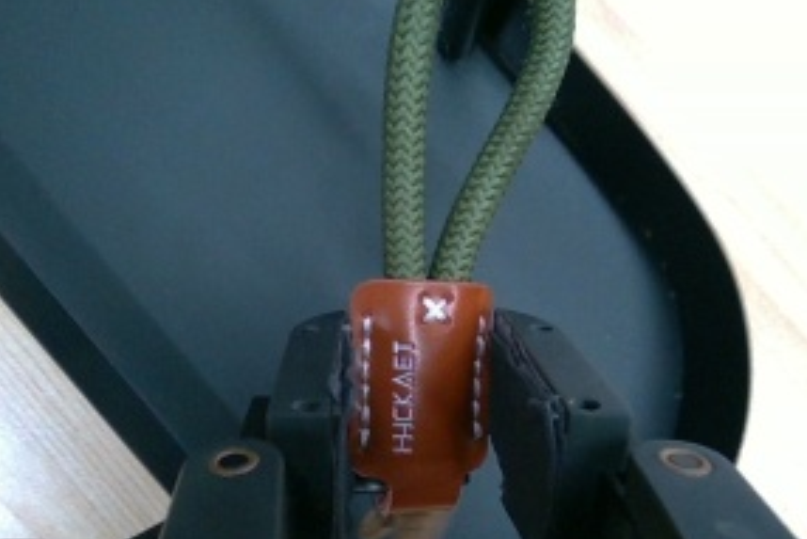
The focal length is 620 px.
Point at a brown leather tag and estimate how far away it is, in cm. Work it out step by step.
Position in the image: (421, 320)
Opposite edges: (417, 510), (422, 284)
Apparent size = √((422 − 417)² + (510 − 284)²) = 226 px
True size ≈ 3.2 cm
Depth = focal length × true size / apparent size = 620 × 3.2 / 226 = 8.8 cm
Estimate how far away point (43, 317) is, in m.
0.180
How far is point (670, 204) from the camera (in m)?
0.165
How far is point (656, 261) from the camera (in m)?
0.186
